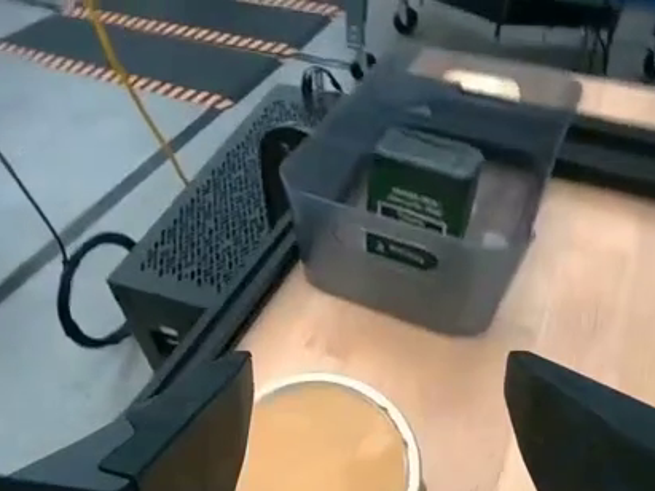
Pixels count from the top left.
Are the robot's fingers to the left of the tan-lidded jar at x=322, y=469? No
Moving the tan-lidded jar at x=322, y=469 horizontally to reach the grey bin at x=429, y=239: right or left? Right
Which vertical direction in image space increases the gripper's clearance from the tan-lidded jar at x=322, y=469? Up
